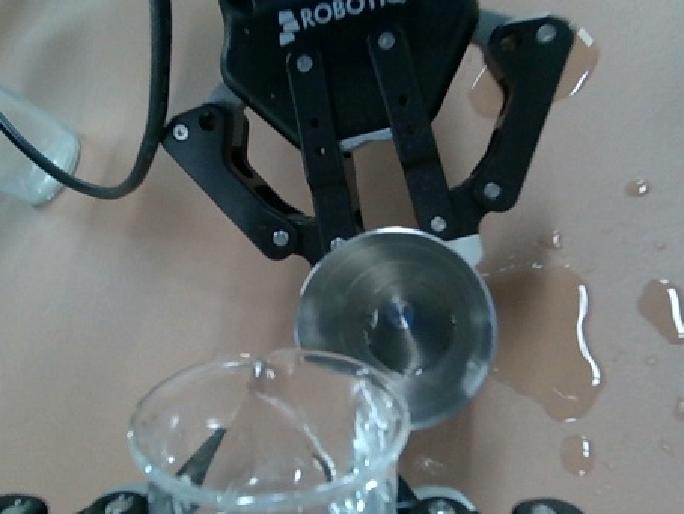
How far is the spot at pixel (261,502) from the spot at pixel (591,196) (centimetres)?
21.5

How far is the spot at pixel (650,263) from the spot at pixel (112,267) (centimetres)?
32.5

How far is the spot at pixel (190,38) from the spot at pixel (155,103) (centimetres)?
30.1

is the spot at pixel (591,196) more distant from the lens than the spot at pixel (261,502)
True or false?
True.

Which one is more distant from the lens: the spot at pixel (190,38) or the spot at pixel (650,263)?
spot at pixel (190,38)

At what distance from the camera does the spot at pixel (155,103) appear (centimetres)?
18.9

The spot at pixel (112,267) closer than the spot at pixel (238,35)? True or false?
False.

